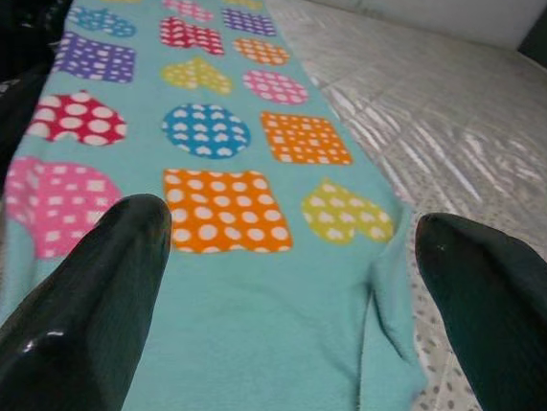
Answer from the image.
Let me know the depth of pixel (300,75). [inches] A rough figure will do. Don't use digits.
Thirty-two inches.
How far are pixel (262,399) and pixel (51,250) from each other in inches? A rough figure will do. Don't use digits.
Nine inches.
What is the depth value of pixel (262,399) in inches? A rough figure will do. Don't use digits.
Twelve inches.
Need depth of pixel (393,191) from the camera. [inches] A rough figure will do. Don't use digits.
Twenty-three inches.
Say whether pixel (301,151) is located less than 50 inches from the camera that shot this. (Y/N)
Y.
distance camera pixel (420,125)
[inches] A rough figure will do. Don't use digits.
Thirty-one inches.
